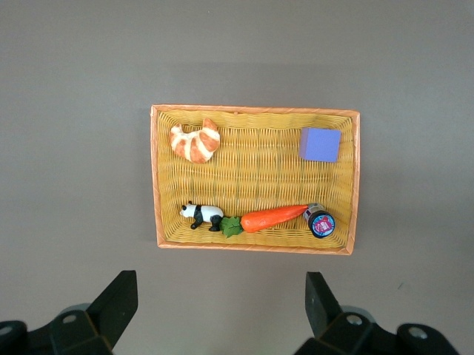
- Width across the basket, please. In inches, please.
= 11.0
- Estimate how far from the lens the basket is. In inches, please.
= 24.2
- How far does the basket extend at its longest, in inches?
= 15.7
